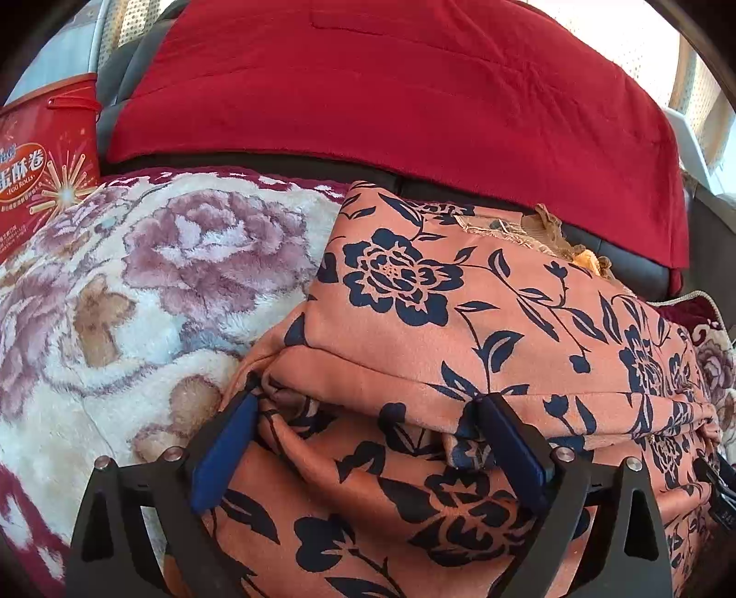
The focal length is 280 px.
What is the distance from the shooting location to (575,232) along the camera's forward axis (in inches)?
12.69

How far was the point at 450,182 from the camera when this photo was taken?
1.041ft

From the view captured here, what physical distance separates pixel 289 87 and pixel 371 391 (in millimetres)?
390

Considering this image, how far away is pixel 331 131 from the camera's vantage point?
0.296 meters

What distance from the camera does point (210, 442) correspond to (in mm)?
71

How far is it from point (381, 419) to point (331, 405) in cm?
2.0

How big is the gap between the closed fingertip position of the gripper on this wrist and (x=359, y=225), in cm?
9.8

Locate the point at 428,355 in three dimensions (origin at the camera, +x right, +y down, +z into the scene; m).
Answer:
(0.025, 0.016, 0.115)

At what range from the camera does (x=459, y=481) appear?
0.089 m

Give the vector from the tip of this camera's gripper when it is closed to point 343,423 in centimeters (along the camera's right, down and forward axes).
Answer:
(-0.9, 0.7, -2.6)

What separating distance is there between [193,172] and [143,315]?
0.767ft

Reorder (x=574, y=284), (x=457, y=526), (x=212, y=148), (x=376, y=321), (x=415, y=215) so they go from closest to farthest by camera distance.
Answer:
(x=457, y=526) → (x=376, y=321) → (x=574, y=284) → (x=415, y=215) → (x=212, y=148)

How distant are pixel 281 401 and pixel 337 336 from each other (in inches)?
1.36

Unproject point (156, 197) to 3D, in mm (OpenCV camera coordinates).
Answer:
(-180, -101, 177)

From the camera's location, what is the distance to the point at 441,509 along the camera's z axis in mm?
74

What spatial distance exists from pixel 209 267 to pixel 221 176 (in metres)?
0.144

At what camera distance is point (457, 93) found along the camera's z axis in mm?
283

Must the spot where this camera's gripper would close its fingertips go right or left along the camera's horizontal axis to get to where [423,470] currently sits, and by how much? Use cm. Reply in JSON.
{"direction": "right", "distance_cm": 2.1}

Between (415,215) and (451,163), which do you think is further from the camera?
(451,163)

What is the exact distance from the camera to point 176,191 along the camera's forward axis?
0.184m

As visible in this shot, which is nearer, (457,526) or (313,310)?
(457,526)

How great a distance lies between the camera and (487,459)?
9.2cm

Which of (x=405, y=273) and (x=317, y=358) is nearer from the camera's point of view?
(x=317, y=358)

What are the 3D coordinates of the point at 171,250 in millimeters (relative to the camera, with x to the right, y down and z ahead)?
(-121, -41, 142)

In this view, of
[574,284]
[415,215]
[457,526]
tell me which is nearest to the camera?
[457,526]

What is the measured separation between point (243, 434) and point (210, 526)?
3.8cm

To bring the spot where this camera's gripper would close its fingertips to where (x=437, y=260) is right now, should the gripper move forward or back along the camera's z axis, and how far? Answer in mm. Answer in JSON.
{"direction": "forward", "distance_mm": 39}
